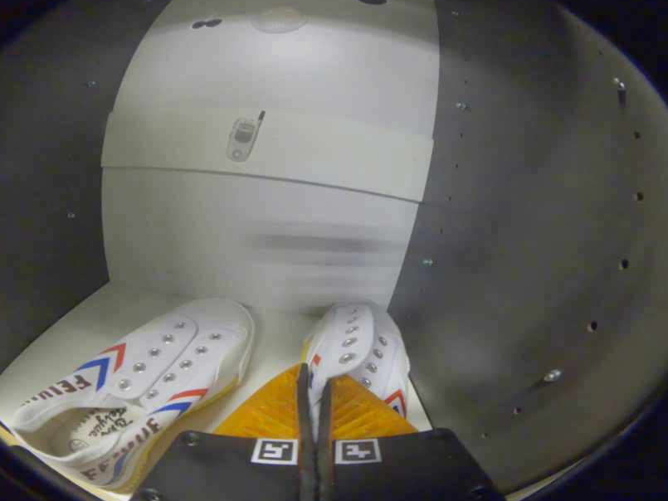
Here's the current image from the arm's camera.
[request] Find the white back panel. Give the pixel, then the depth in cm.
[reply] [279, 231], 25.4 cm
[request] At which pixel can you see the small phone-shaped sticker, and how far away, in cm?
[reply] [242, 138], 21.8 cm
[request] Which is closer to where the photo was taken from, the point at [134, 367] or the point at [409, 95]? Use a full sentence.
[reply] When the point at [134, 367] and the point at [409, 95] are compared by distance to the camera, the closer is the point at [134, 367].
